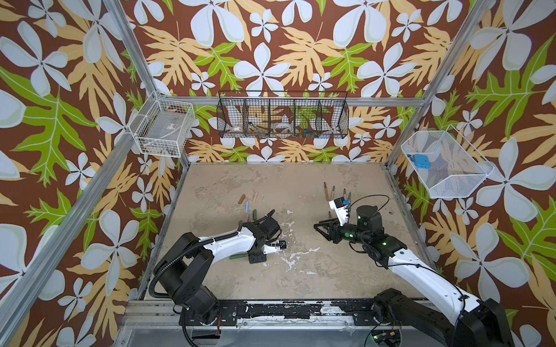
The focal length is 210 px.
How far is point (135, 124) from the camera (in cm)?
79.1
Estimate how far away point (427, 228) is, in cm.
95.5
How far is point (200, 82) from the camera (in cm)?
89.8
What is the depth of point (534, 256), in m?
0.543
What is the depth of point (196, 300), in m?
0.560
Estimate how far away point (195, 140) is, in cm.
113.7
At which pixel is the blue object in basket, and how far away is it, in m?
(420, 161), 0.871 m
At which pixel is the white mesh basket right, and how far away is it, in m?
(444, 162), 0.848 m
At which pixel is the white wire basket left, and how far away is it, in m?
(164, 127), 0.873 m
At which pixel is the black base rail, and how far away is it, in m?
(246, 312), 0.763 m
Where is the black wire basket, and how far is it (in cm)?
(283, 114), 100.8 cm
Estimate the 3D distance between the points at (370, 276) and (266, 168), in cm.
72.5
